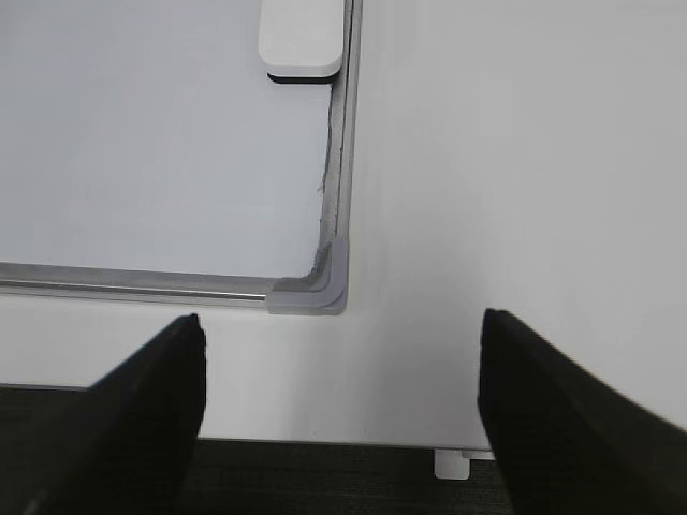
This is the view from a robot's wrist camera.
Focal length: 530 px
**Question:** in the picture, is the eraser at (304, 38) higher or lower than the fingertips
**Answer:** The eraser at (304, 38) is higher in the picture.

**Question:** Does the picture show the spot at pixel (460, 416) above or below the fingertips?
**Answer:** In the picture, the spot at pixel (460, 416) is below the fingertips.

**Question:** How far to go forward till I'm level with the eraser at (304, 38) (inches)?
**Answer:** Approximately 12.0 in.

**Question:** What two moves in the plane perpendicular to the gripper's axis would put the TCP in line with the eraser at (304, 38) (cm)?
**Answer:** Go 2.0 cm left and 4.7 cm up.

